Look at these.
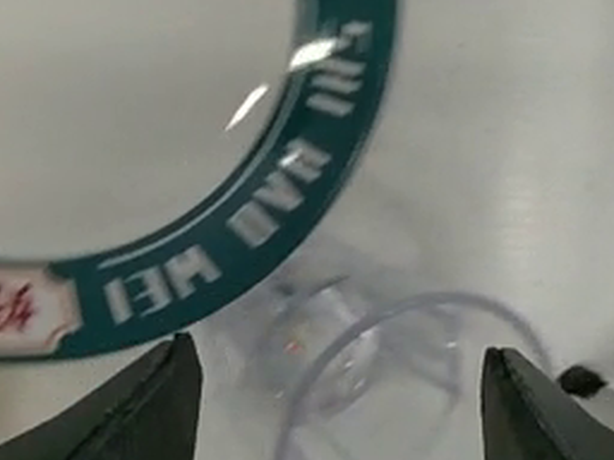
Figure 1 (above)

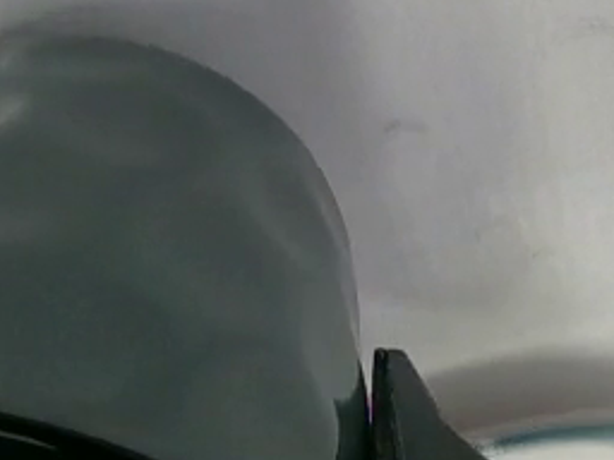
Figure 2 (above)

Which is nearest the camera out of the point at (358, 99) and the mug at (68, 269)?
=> the mug at (68, 269)
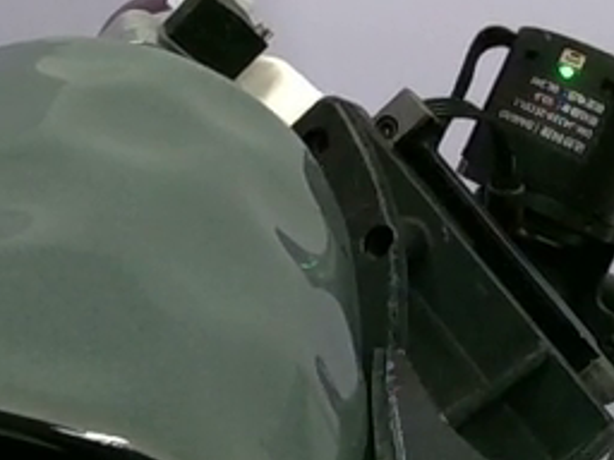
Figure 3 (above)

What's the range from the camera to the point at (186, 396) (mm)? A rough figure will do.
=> 86 mm
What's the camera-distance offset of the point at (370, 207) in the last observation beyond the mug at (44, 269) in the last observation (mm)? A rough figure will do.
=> 106 mm
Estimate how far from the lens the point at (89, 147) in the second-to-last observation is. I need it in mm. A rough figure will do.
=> 112 mm
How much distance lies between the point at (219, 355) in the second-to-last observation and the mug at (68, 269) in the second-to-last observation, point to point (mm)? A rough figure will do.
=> 16 mm
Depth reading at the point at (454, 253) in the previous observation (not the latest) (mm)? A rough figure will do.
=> 200 mm
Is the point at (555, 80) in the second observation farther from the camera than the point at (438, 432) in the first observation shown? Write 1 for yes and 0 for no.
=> 0
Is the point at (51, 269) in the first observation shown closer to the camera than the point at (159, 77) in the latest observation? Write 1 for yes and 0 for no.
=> 0
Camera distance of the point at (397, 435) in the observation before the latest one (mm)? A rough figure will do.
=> 102 mm
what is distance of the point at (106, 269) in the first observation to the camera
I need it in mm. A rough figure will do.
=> 277 mm
